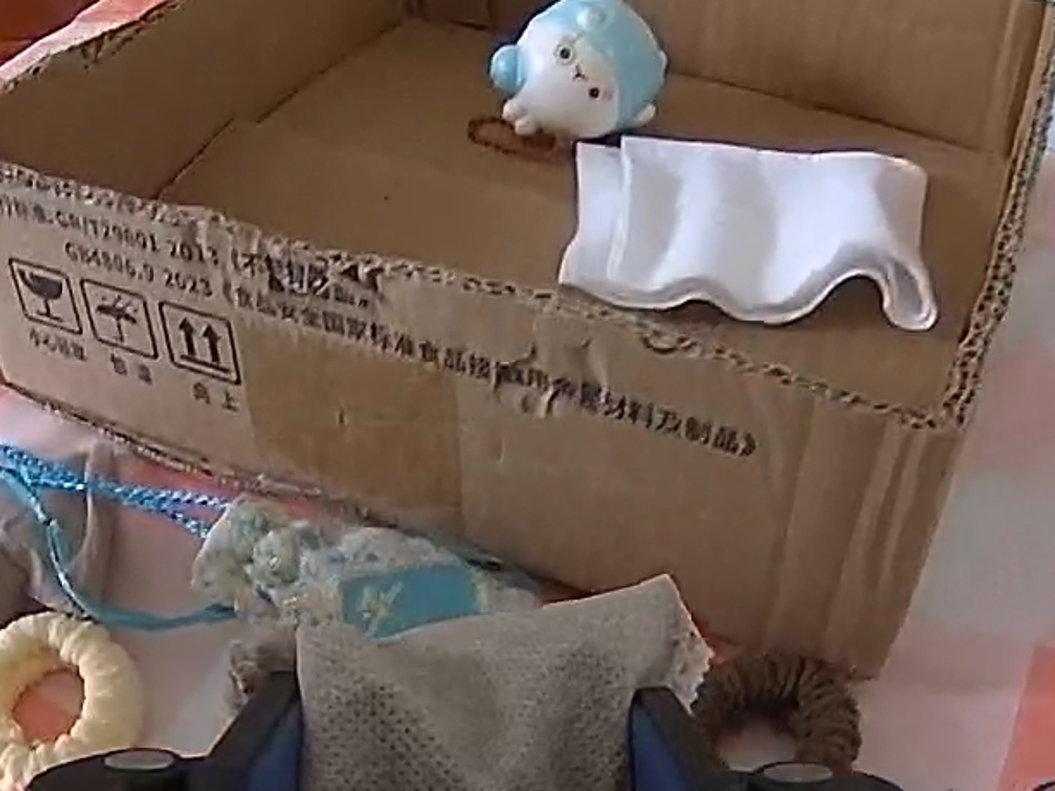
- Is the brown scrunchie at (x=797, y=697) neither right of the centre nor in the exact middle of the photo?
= no
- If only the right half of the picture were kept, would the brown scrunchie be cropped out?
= no
